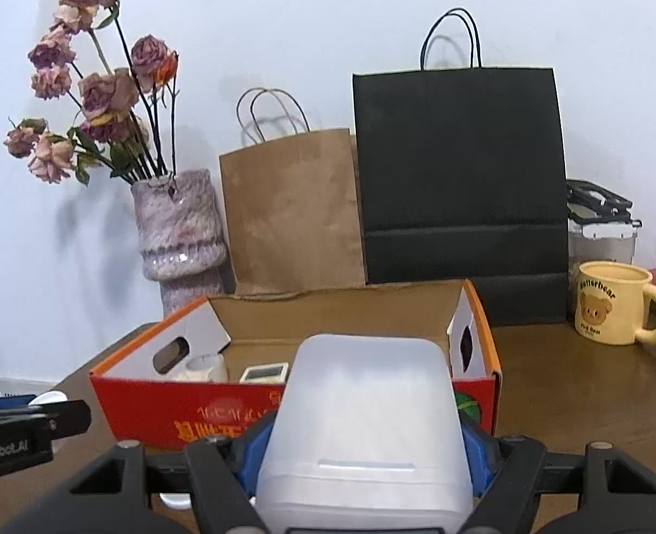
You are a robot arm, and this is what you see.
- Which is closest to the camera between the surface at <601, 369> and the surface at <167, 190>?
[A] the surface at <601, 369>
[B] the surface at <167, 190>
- [A] the surface at <601, 369>
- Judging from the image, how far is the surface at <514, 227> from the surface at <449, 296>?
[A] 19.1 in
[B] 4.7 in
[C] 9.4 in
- [B] 4.7 in
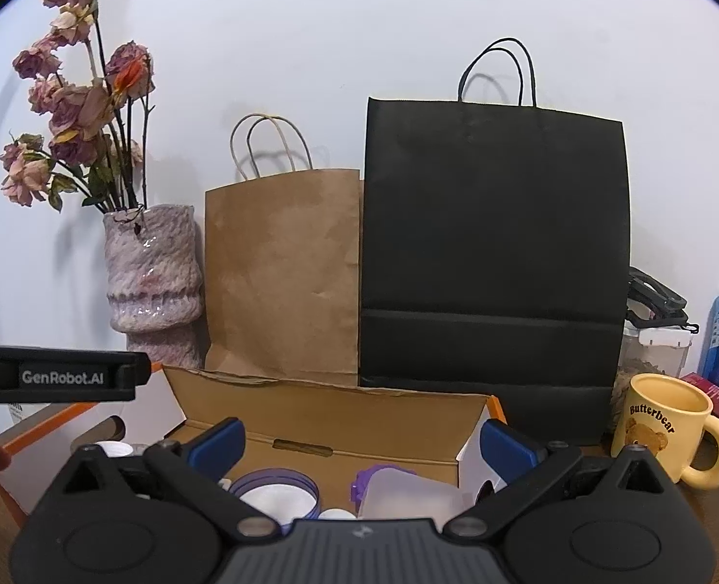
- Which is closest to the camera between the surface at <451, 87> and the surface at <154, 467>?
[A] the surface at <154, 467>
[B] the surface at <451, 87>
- [A] the surface at <154, 467>
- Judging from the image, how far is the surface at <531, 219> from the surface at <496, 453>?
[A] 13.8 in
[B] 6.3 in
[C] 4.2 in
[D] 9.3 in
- [D] 9.3 in
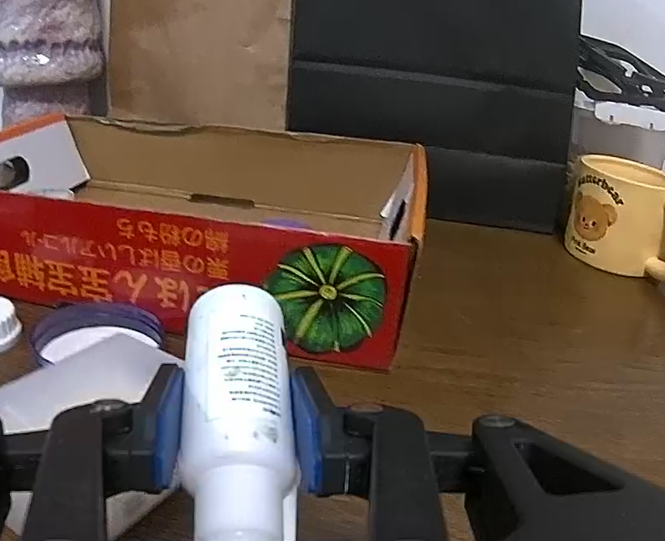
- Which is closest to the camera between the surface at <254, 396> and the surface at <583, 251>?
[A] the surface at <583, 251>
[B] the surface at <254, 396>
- [B] the surface at <254, 396>
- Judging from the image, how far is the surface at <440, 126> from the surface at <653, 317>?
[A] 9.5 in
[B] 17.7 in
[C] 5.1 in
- [A] 9.5 in
